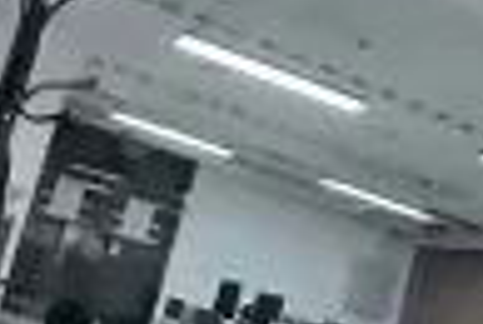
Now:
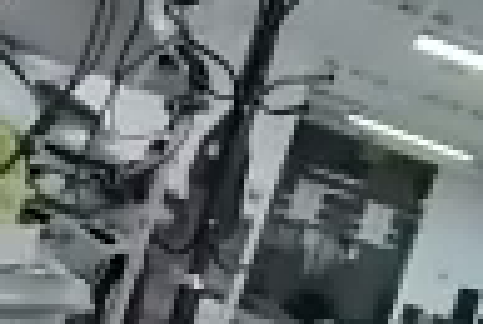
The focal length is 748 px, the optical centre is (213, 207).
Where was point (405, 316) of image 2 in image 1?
[168, 310]
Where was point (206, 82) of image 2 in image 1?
out of view
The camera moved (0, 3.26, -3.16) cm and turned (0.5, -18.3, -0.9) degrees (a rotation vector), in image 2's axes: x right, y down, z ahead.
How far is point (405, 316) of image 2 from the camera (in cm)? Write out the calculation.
Same point in image 1: (168, 310)
Lens distortion: small
Without the rotation = (168, 310) rotated by (-0.5, 18.3, 0.9) degrees = (410, 321)
Disparity in x = 410 - 405 = 5 px, too small to triangulate
Depth ≈ 472.1 cm
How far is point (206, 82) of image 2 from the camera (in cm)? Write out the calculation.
Same point in image 1: out of view, so can't triangulate
Depth ≈ 157.1 cm
